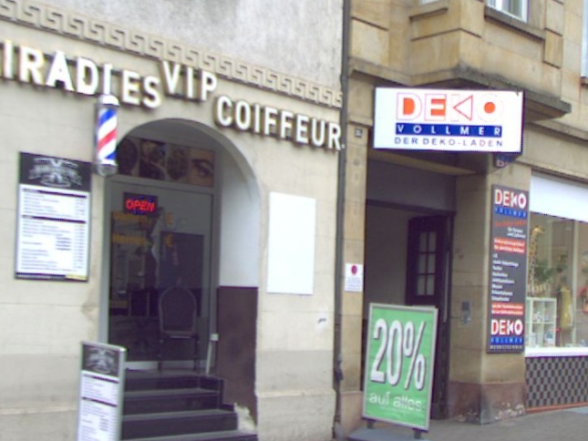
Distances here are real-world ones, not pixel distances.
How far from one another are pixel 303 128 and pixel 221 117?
3.84 feet

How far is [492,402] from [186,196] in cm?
485

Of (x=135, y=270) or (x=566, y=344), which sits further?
(x=566, y=344)

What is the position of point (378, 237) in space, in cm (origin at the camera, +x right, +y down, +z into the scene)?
(125, 25, 1357)

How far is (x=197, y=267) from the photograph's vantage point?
450 inches

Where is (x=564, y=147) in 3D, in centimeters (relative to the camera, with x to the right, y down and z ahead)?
(393, -100, 1367)

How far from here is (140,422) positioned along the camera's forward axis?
8315 mm

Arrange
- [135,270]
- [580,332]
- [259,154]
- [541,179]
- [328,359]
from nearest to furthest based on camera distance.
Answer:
1. [259,154]
2. [328,359]
3. [135,270]
4. [541,179]
5. [580,332]

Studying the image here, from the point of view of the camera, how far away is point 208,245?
1140 centimetres

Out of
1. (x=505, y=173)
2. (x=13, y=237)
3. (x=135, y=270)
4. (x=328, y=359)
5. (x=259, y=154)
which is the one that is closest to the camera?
(x=13, y=237)

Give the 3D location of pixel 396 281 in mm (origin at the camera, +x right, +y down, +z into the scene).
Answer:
(1468, 862, 13237)

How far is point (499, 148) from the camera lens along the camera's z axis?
10553 mm

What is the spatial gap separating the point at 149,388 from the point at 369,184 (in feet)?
12.7

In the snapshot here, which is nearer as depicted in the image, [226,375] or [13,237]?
[13,237]

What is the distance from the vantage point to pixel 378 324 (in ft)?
33.6

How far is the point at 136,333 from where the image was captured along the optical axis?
37.4 feet

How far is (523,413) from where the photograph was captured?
12593 mm

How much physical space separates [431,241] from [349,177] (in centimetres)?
292

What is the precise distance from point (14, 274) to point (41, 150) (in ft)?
3.35

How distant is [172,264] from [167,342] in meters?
0.98

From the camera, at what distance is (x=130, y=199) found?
38.6ft

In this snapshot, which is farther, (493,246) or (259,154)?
(493,246)

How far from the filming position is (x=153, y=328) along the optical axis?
1051cm
